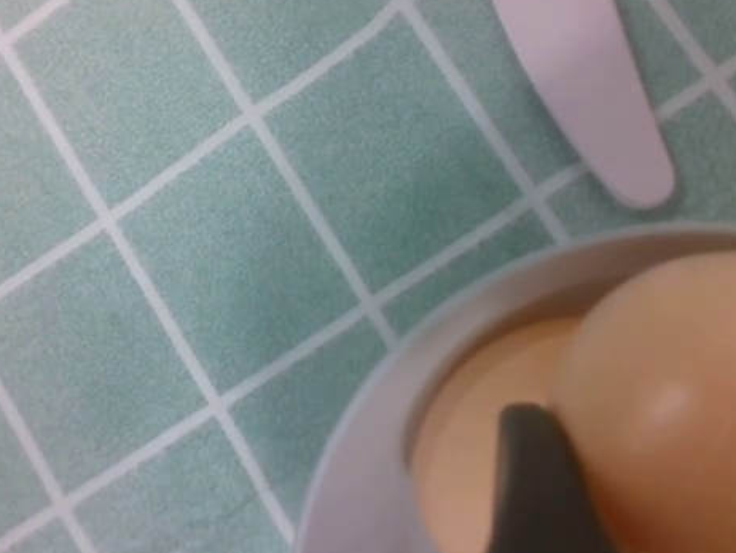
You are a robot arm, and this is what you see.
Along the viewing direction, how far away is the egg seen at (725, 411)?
10.2 centimetres

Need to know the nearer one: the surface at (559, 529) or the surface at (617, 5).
the surface at (559, 529)

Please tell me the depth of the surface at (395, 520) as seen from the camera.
17.6 centimetres

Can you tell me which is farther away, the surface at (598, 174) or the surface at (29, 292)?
the surface at (29, 292)

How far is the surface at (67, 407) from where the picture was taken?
20.6 centimetres

